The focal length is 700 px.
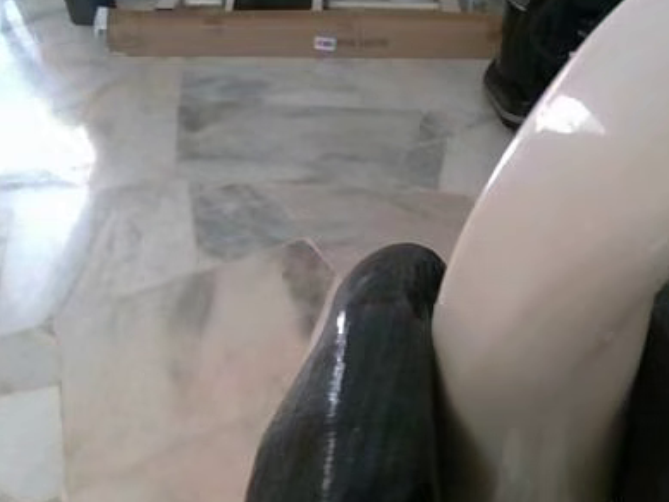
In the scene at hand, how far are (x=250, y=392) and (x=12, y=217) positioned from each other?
0.605 metres

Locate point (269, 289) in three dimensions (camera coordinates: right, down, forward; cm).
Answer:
(-10.0, 6.1, 111.7)

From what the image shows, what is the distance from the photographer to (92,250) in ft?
3.987

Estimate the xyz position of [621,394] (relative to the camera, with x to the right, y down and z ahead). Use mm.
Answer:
(28, 14, 64)

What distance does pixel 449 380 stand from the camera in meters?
0.065

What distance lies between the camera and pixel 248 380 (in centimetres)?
97.9

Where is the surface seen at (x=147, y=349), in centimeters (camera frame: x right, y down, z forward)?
(-26.6, 14.3, 103.6)

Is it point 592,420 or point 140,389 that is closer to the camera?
point 592,420

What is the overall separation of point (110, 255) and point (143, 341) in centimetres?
21.6

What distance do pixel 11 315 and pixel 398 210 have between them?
0.637 m

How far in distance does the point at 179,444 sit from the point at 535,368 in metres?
0.910

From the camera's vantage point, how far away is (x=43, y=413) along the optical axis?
964 millimetres

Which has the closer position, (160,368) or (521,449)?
(521,449)

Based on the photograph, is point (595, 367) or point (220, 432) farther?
point (220, 432)

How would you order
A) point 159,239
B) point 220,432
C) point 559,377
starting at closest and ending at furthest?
1. point 559,377
2. point 220,432
3. point 159,239

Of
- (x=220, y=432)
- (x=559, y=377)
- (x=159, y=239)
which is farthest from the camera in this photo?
(x=159, y=239)

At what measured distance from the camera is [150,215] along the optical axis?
4.186 ft

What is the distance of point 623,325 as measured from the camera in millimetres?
59

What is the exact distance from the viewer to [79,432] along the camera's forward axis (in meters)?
0.938

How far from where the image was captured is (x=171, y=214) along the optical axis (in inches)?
50.27

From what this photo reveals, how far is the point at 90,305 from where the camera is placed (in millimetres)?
1115

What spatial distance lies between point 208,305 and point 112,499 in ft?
1.078
